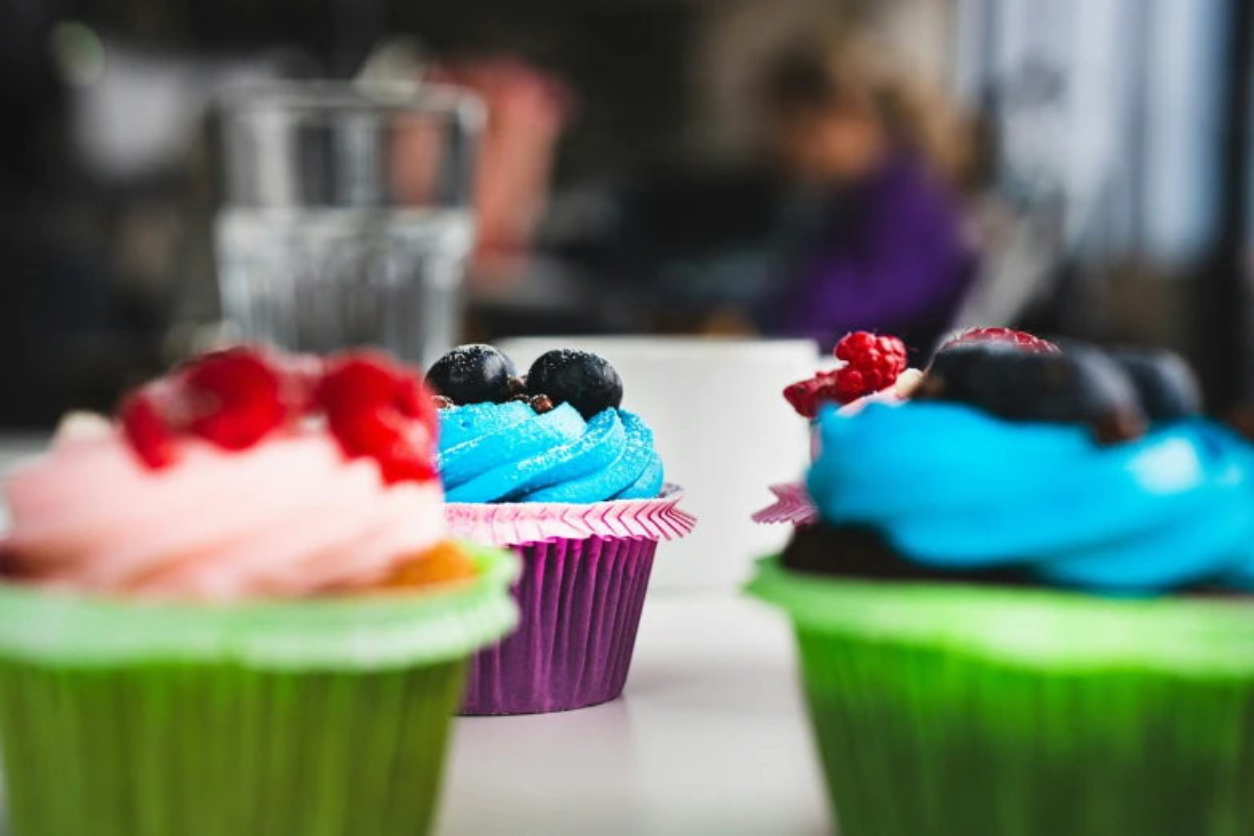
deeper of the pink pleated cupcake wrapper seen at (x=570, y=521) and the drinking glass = The drinking glass
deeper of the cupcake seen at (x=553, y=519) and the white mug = The white mug
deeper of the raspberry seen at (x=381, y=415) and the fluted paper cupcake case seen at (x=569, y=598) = The fluted paper cupcake case
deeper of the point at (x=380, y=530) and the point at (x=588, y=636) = The point at (x=588, y=636)
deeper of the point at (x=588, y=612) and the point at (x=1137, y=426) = The point at (x=588, y=612)
